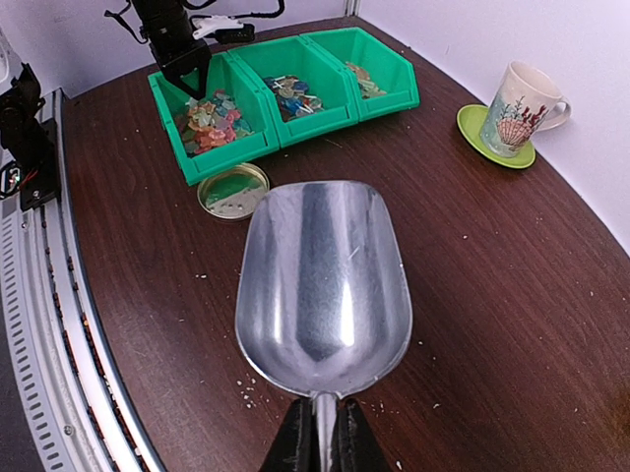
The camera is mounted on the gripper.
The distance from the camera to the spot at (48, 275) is 0.305 m.
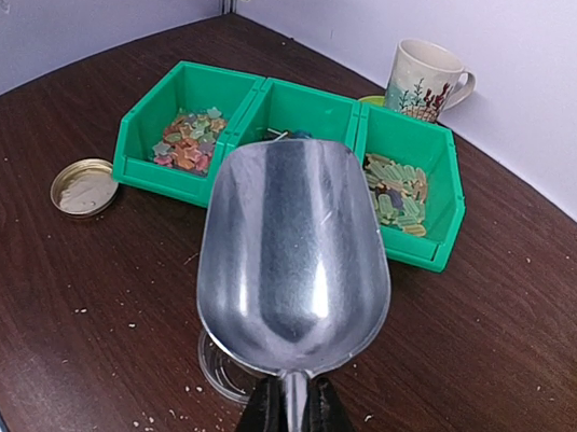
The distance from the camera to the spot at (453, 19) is 0.476 m.
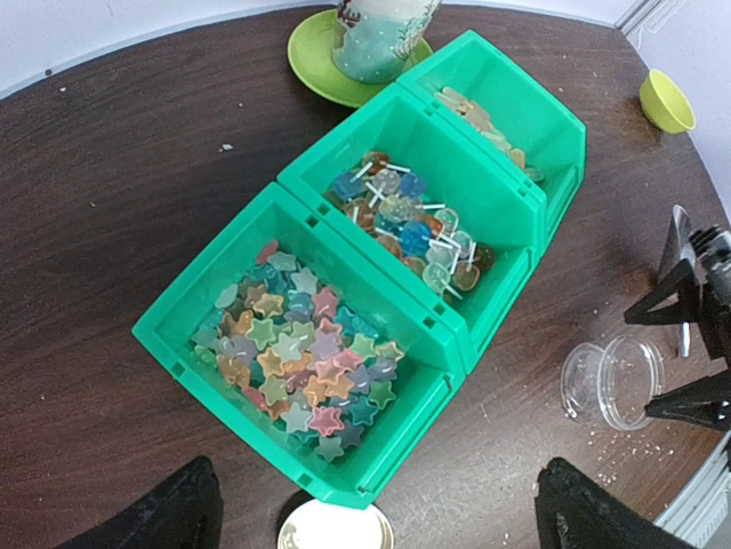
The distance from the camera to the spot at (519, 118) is 0.335 m.
